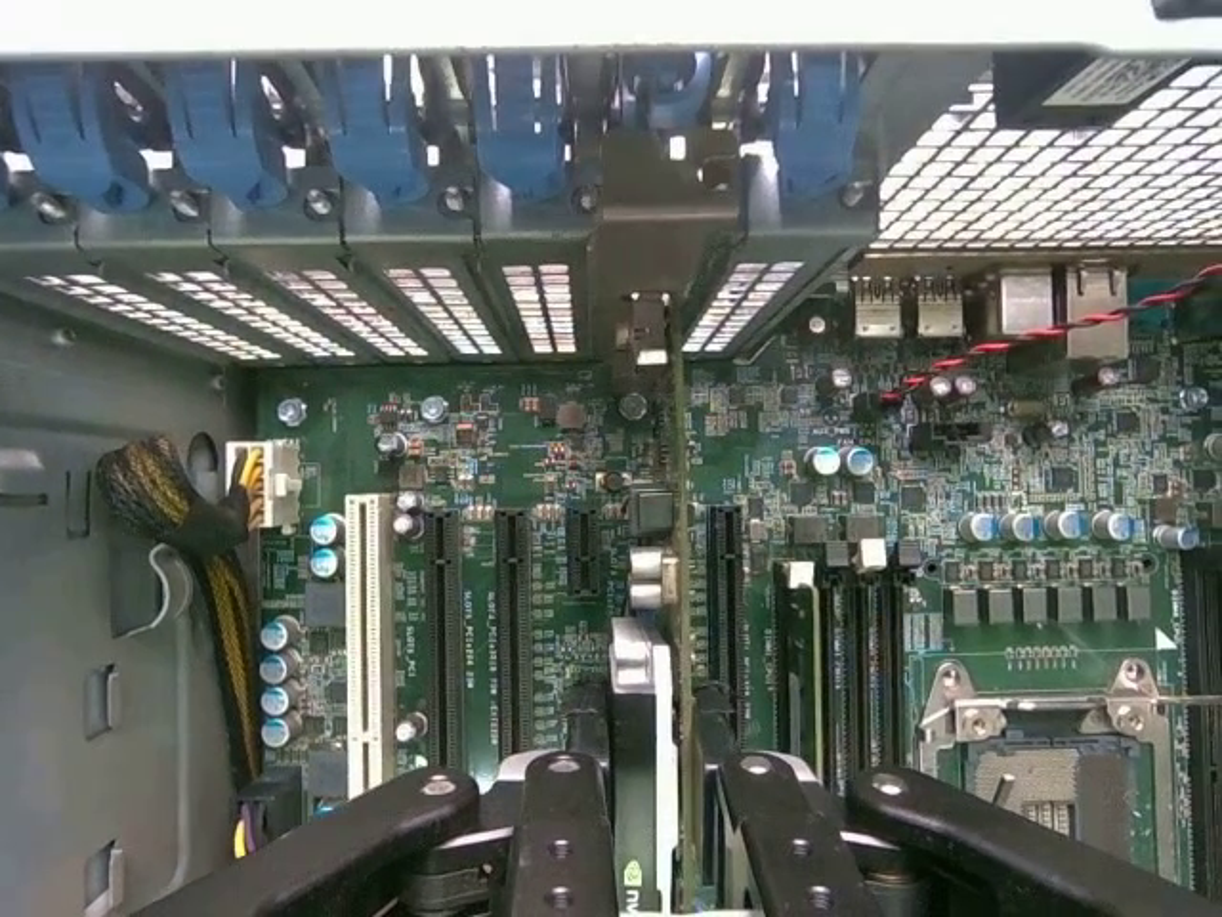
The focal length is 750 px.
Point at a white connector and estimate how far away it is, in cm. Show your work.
Position in the image: (281, 453)
Edges: (263, 442), (263, 528)
Span in pixels = 528 - 442 = 86 px
Real span ≈ 2.3 cm
Distance = focal length × real span / span in pixels = 750 × 2.3 / 86 = 20.1 cm
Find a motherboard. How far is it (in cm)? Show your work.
Position in the image: (944, 577)
Edges: (261, 564), (1198, 598)
Span in pixels = √((1198 - 261)² + (598 - 564)²) = 938 px
Real span ≈ 27.9 cm
Distance = focal length × real span / span in pixels = 750 × 27.9 / 938 = 22.3 cm
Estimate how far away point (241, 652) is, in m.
0.21
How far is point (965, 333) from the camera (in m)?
0.21
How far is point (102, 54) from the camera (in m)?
0.07
